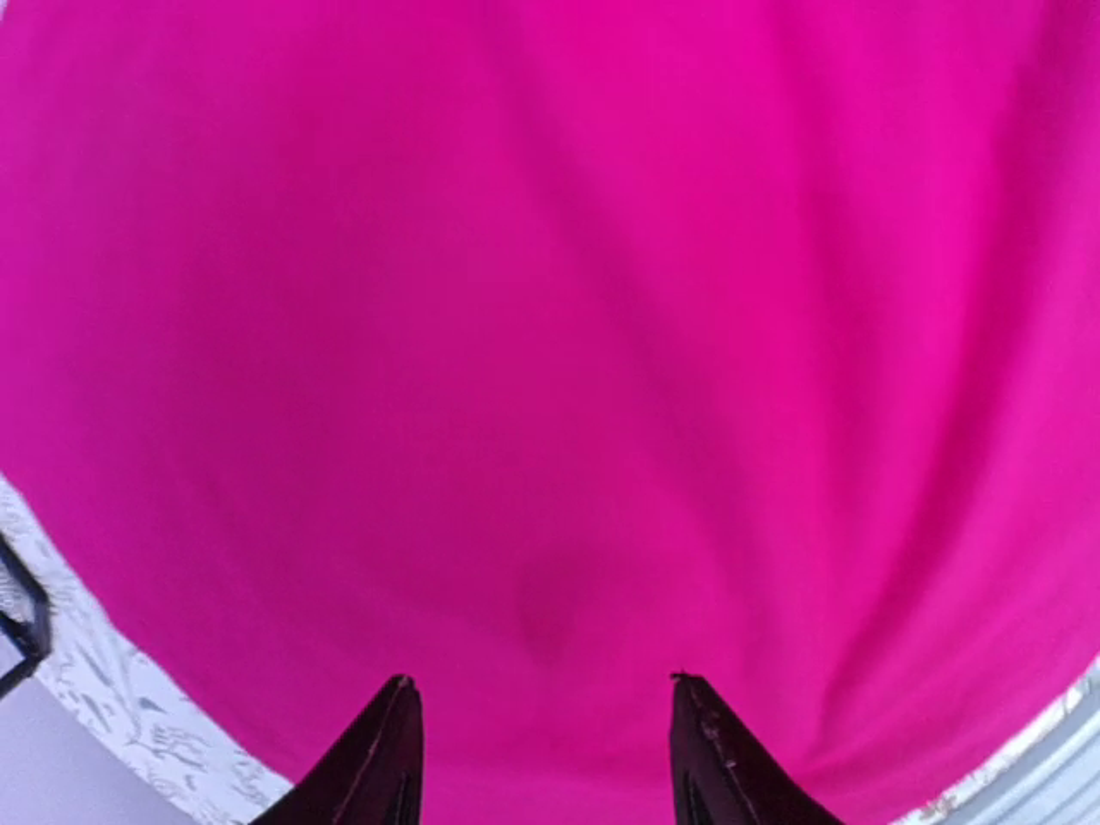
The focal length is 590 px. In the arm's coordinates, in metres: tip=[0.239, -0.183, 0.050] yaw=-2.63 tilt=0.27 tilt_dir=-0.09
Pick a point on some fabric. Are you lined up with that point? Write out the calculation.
Fabric: pixel (540, 360)
Going straight down, the gripper lands at: (589, 568)
Error right in the image ≈ -0.011 m
Error up in the image ≈ 0.050 m
Image right, in the arm's axes = (cos(yaw), sin(yaw)) = (cos(-2.63), sin(-2.63)) = (-0.872, -0.490)
Image up, in the arm's axes = (-sin(yaw), cos(yaw)) = (0.490, -0.872)
Move = error right × image right + error up × image up = -0.011 × (-0.872, -0.490) + 0.050 × (0.490, -0.872) = (0.034, -0.038) m
Goal = tip + move = (0.239, -0.183) + (0.034, -0.038) = (0.273, -0.221) m
Length of the move = √(0.034² + (-0.038)²) = 0.051 m
Lined up (within 0.02 m)? 0.051 ≥ 0.02, so no
